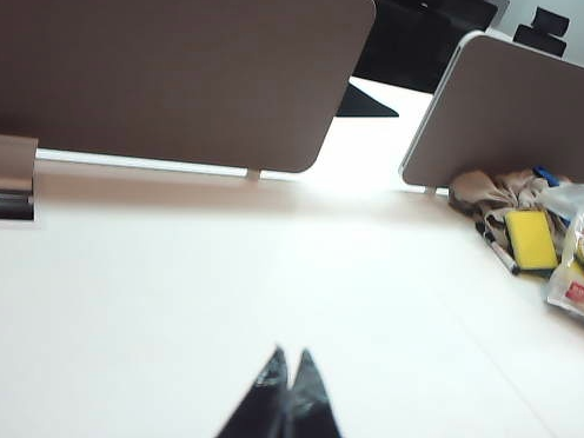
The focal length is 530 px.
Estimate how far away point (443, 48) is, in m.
2.835
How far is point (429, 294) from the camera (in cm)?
77.6
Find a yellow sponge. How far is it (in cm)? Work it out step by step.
Location: (528, 229)
Edges: (523, 210), (539, 270)
Span in pixels = sqrt((539 - 523)^2 + (270 - 210)^2) = 62 px
True span: about 10.7 cm
Depth = focal length * true span / span in pixels = 530 * 10.7 / 62 = 91.5 cm
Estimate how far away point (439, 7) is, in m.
2.698
